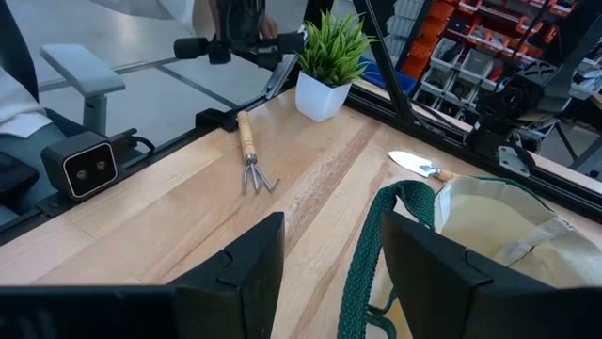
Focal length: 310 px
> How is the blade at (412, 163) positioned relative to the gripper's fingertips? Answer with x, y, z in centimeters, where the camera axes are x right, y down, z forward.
(16.0, -3.3, 36.9)
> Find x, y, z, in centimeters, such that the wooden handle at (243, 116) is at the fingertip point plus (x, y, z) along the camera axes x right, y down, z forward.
(-9.4, -9.8, 32.0)
